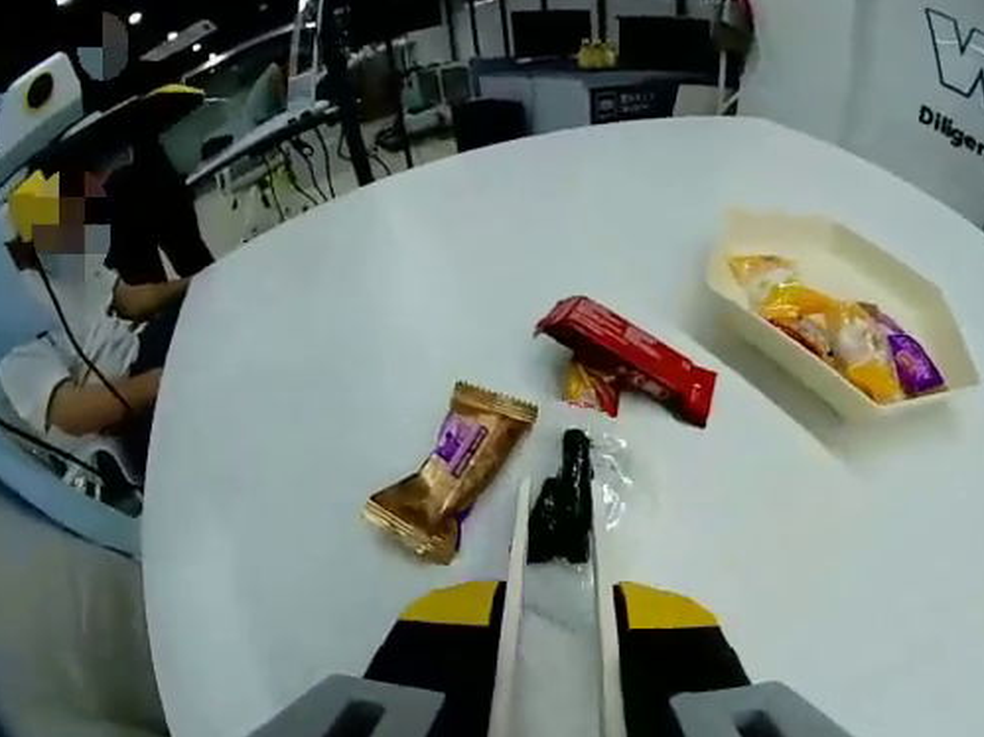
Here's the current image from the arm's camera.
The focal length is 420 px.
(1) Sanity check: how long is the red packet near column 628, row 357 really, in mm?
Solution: Roughly 91 mm.
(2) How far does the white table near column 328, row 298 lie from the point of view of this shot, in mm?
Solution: Roughly 299 mm.
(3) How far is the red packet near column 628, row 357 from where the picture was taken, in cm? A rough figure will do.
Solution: Roughly 19 cm.
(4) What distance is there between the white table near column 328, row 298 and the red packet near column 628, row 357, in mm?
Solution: Roughly 247 mm.
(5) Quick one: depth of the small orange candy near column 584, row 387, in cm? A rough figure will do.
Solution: Roughly 20 cm.
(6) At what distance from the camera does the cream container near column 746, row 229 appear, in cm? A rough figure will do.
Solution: Roughly 28 cm.
